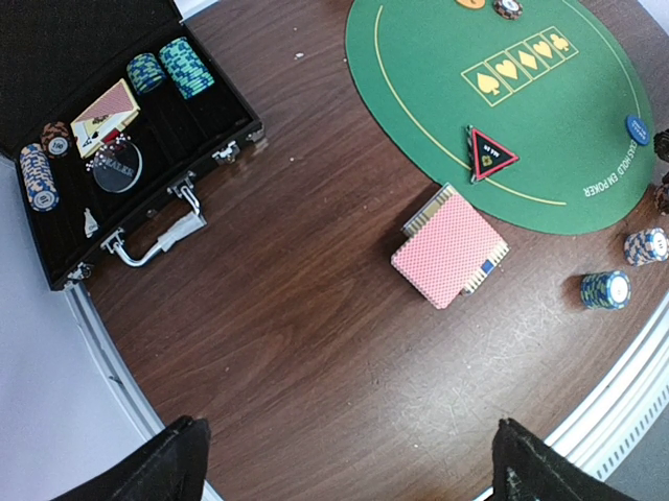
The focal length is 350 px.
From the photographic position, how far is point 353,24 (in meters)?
0.376

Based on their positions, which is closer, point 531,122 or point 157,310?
point 157,310

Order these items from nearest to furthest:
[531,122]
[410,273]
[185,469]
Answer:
[185,469]
[410,273]
[531,122]

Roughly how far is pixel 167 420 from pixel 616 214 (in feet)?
1.881

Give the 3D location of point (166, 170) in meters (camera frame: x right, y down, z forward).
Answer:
(-0.189, -0.097, 0.335)

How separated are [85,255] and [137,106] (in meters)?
0.176

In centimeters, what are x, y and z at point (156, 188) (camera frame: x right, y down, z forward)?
(-18.9, -7.4, 31.6)

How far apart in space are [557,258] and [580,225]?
0.054 meters

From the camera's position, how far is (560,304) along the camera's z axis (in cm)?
33.4

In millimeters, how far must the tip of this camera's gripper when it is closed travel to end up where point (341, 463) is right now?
262

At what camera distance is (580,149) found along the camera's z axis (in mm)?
358

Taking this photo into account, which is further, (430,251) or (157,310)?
(157,310)

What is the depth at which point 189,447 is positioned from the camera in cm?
8.4

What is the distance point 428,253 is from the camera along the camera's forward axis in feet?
0.995

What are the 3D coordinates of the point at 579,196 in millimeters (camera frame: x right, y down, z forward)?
(281, -77, 350)

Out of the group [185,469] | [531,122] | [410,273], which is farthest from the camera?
[531,122]

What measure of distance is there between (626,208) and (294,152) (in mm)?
419

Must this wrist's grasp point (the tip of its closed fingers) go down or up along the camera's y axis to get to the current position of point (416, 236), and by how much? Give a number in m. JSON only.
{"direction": "up", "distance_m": 0.075}

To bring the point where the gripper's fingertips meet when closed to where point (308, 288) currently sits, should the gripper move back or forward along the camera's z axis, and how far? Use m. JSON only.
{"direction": "forward", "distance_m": 0.240}

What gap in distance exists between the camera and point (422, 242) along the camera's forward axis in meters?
0.304

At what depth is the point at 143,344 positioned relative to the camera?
0.322 metres

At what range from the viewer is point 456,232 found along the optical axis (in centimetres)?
30.6

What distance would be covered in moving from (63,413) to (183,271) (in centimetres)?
20.1

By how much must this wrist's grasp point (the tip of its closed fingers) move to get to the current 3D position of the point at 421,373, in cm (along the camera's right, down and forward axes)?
(7.5, 5.6, 23.0)

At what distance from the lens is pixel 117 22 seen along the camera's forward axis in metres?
0.292

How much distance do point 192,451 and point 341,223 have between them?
275 millimetres

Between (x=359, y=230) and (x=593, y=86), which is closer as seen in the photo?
(x=359, y=230)
